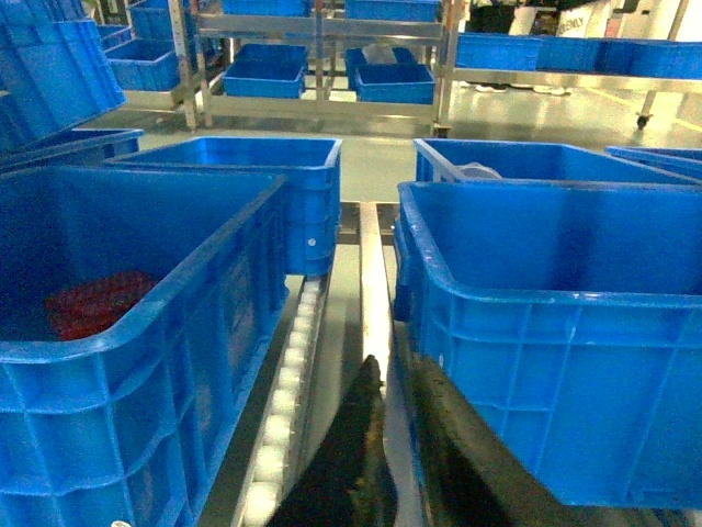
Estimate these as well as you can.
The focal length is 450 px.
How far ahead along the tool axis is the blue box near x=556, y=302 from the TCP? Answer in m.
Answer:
About 0.121 m along the axis.
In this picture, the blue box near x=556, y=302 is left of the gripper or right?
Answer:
right
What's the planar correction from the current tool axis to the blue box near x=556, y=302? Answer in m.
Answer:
Move the gripper 0.096 m right and 0.064 m down.
